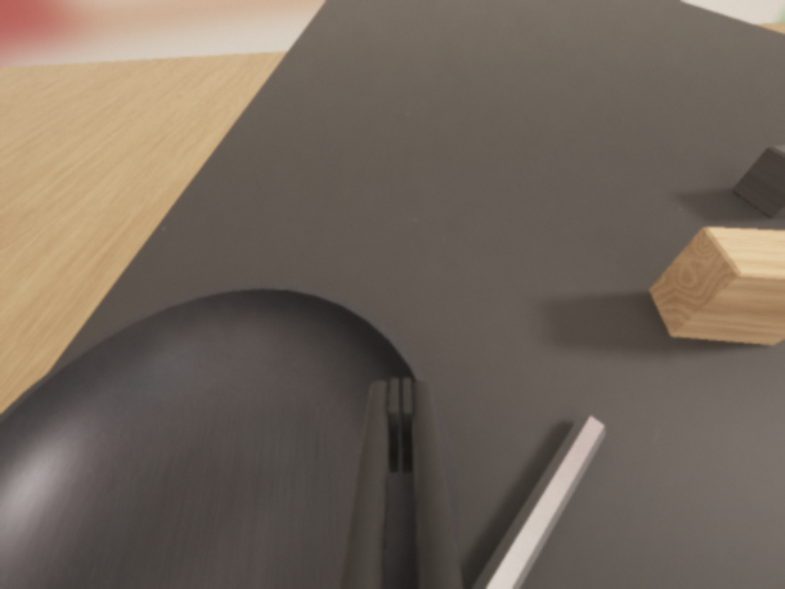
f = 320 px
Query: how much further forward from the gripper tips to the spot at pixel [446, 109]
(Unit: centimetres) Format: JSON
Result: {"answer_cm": 28.2}
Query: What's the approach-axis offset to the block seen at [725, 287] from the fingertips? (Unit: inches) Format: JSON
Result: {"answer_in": 1.7}
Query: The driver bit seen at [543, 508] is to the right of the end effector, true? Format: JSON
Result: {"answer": true}
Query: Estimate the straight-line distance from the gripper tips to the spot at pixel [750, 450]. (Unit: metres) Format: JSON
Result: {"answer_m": 0.130}
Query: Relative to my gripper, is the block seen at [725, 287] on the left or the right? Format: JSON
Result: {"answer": "right"}
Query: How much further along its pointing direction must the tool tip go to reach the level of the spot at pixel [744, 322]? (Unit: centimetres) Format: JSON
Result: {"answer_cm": 5.1}
